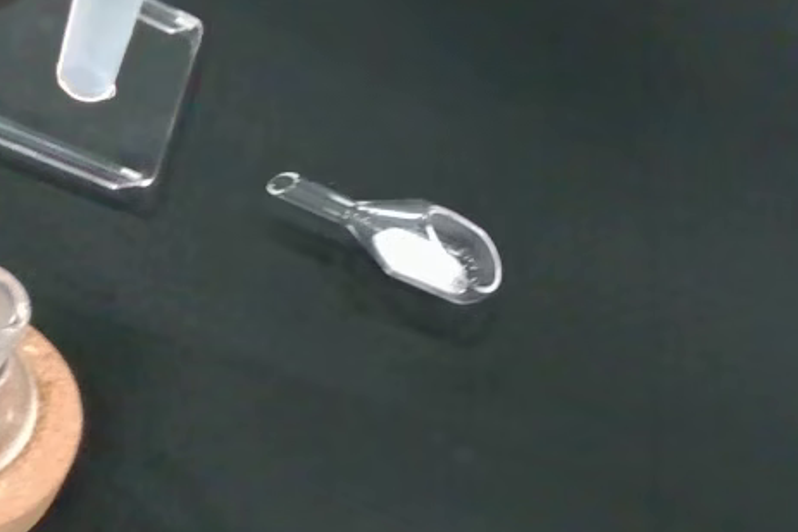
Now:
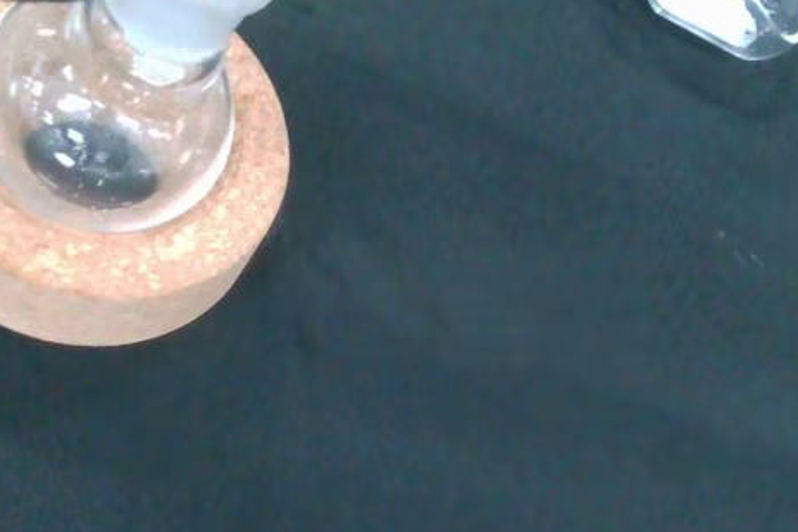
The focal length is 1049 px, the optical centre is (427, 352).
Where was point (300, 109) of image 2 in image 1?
[103, 373]
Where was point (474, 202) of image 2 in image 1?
[240, 430]
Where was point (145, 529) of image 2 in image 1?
out of view
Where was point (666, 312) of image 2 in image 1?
[392, 501]
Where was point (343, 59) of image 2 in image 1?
[138, 333]
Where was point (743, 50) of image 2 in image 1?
[457, 296]
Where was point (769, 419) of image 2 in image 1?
out of view
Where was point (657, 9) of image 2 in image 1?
[388, 271]
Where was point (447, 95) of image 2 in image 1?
[220, 351]
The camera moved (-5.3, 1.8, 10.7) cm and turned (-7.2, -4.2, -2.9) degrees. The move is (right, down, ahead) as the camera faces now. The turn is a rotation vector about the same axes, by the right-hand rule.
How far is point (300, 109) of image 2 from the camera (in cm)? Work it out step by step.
Match in image 1: (103, 373)
Lens distortion: small
Corrected for the turn = (103, 373) rotated by (7.2, 4.2, 2.9) degrees = (187, 227)
Shift in y = 227 - 109 = 118 px
Pixels from centre = 227 - 352 = -125 px
Depth = (focal length · move down - pixels from centre · move ahead) / shift = (1049 · 1.8 - (-125) · 10.7) / 118 = (1888.2 - (-1337.5)) / 118 = 3225.7 / 118 = 27.3 cm
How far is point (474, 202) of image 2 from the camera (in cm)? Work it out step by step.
Match in image 1: (240, 430)
Lens distortion: small
Corrected for the turn = (240, 430) rotated by (7.2, 4.2, 2.9) degrees = (318, 290)
Shift in x = 318 - 474 = -156 px
Pixels from centre = 318 - 427 = -109 px
Depth = (focal length · move right - pixels from centre · move ahead) / shift = (1049 · (-5.3) - (-109) · 10.7) / (-156) = (-5559.7 - (-1166.3)) / (-156) = -4393.4 / (-156) = 28.2 cm
